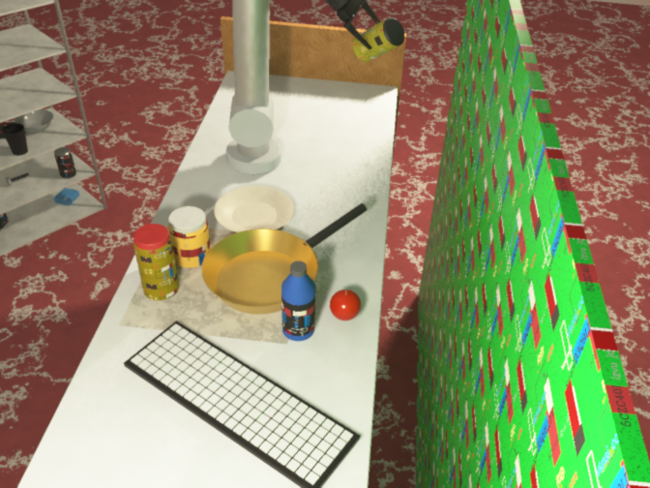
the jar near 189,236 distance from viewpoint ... 1.38 m
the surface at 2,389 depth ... 2.32 m
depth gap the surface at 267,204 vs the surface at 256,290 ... 0.22 m
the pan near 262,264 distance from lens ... 1.46 m
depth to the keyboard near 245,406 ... 1.16 m
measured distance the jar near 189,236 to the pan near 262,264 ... 0.17 m
